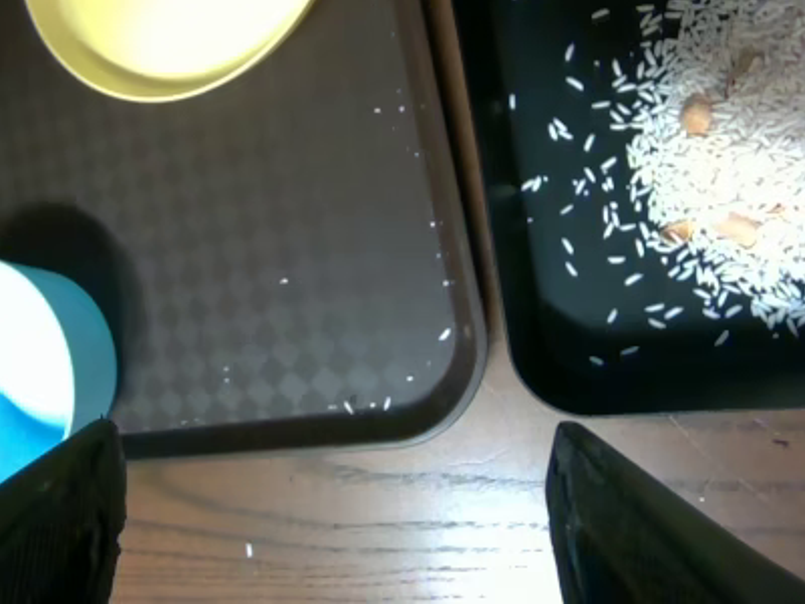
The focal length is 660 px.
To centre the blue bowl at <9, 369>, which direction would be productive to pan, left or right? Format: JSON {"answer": "left"}
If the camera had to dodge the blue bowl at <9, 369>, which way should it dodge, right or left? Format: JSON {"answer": "right"}
